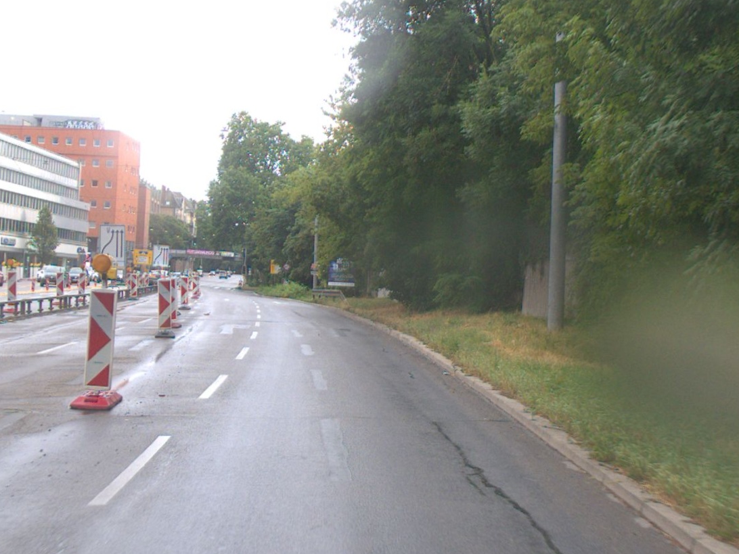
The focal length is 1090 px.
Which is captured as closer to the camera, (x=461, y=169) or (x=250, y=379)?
(x=250, y=379)

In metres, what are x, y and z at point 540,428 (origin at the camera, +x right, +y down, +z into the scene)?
(1.71, 1.44, 10.94)

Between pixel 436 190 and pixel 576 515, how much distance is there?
88.0 ft

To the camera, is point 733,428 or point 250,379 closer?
point 733,428

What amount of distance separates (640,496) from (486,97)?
2160 cm

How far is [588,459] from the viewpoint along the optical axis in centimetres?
901

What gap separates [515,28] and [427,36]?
41.4 feet

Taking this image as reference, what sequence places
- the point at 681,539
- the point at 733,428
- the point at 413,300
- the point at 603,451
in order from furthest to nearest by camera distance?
1. the point at 413,300
2. the point at 733,428
3. the point at 603,451
4. the point at 681,539

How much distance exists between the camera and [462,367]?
59.3 ft

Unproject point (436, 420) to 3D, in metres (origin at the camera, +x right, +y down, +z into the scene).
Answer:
(0.73, 1.49, 11.93)

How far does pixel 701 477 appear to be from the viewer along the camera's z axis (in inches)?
288

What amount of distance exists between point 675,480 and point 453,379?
967 cm

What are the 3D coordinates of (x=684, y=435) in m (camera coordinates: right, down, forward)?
(2.60, 1.24, 9.02)

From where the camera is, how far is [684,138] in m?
10.8

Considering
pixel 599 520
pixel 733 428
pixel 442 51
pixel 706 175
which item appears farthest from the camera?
pixel 442 51

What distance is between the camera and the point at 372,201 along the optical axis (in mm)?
37239

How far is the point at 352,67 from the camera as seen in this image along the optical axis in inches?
1423

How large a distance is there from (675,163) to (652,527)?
4720 mm

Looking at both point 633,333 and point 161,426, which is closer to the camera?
point 161,426

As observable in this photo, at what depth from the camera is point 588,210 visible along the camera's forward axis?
65.8ft

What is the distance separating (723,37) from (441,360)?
30.5 ft

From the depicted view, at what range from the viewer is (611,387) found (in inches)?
517

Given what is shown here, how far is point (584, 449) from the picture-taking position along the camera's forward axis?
9.44 meters
